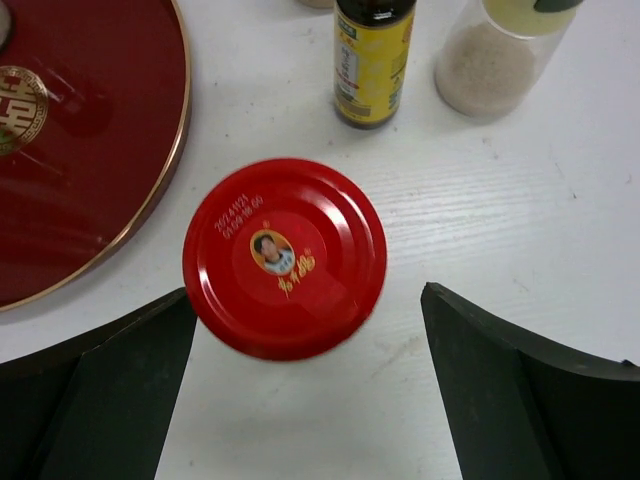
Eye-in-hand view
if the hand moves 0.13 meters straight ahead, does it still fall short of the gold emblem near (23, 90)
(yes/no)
Yes
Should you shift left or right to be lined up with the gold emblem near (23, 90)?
Left
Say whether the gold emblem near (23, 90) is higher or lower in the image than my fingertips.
Higher
